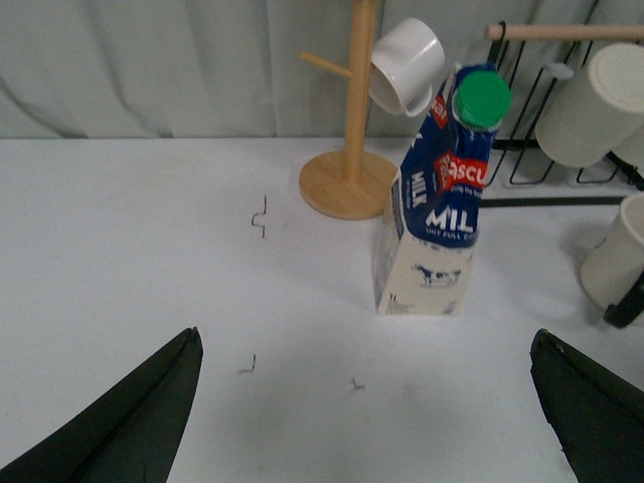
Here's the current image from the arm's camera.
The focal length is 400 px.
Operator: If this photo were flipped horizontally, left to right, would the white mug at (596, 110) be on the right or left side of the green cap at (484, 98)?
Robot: Left.
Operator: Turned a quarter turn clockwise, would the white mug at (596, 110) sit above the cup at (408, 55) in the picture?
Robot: No.
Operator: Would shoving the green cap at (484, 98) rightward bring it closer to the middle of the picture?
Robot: No.
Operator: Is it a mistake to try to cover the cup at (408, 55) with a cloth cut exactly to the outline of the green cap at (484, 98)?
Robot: Yes.
